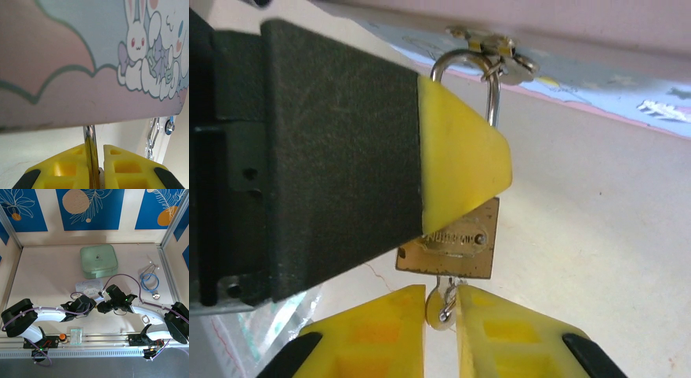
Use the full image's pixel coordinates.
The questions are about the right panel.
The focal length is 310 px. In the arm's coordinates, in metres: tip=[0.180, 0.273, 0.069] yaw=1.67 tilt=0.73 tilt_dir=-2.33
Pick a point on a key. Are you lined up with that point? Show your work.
Key: at (439, 307)
Spot straight below the gripper: (447, 297)
Gap right in the picture ~ -0.002 m
Gap up in the picture ~ -0.004 m
Picture right, in the arm's axes = (cos(yaw), sin(yaw)) = (cos(1.67), sin(1.67)) = (-0.099, 0.995)
Picture up, in the arm's axes = (-sin(yaw), cos(yaw)) = (-0.995, -0.099)
Move = gap right * picture right + gap up * picture up = -0.002 * (-0.099, 0.995) + (-0.004) * (-0.995, -0.099) = (0.004, -0.002) m
New position = tip + move = (0.180, 0.273) + (0.004, -0.002) = (0.184, 0.271) m
Length of the move = sqrt(0.004**2 + (-0.002)**2) = 0.004 m
Lined up (within 0.02 m)? 0.004 < 0.02, so yes
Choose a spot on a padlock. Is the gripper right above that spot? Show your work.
Padlock: at (456, 244)
Spot straight below the gripper: (447, 297)
Gap right in the picture ~ 0.005 m
Gap up in the picture ~ 0.017 m
Picture right, in the arm's axes = (cos(yaw), sin(yaw)) = (cos(1.67), sin(1.67)) = (-0.099, 0.995)
Picture up, in the arm's axes = (-sin(yaw), cos(yaw)) = (-0.995, -0.099)
Move = gap right * picture right + gap up * picture up = 0.005 * (-0.099, 0.995) + 0.017 * (-0.995, -0.099) = (-0.017, 0.003) m
New position = tip + move = (0.180, 0.273) + (-0.017, 0.003) = (0.163, 0.276) m
Length of the move = sqrt((-0.017)**2 + 0.003**2) = 0.017 m
Lined up (within 0.02 m)? 0.017 < 0.02, so yes
